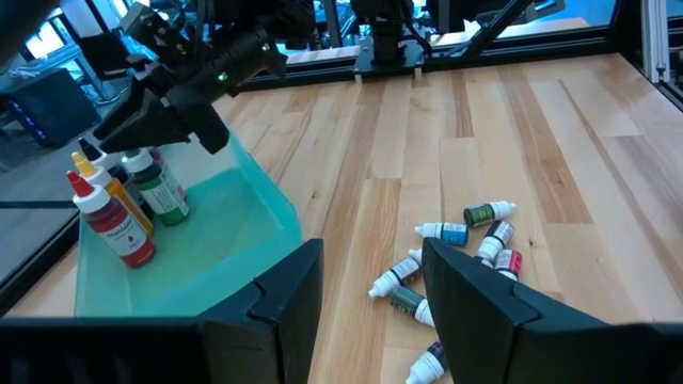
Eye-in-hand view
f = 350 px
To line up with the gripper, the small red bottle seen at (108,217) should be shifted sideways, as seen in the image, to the right.
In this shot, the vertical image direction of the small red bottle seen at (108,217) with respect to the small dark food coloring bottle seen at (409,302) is up.
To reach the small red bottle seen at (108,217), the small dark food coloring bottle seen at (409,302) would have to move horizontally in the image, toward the left.
